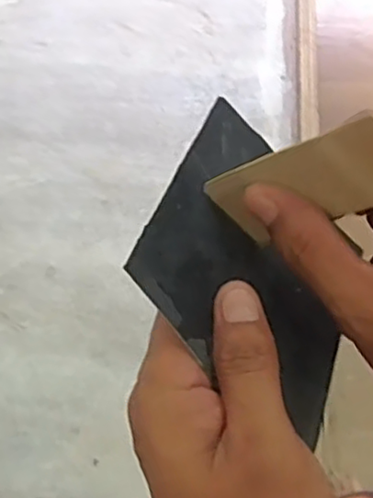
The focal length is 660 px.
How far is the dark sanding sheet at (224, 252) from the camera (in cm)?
28.9
